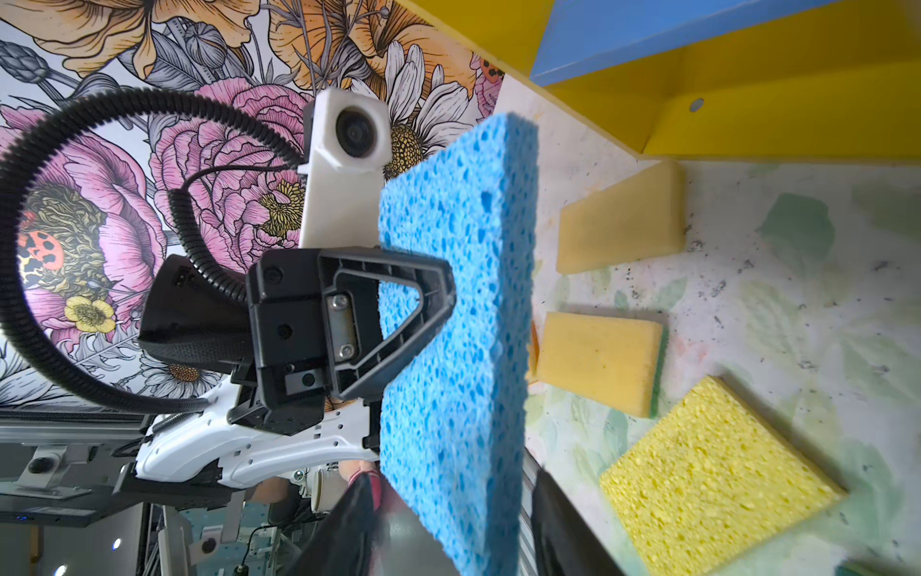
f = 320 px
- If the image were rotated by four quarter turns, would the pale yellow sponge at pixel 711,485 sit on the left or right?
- right
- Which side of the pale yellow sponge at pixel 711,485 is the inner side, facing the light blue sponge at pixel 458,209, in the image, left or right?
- left
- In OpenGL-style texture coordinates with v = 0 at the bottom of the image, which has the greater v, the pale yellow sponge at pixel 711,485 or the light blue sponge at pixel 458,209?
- the light blue sponge
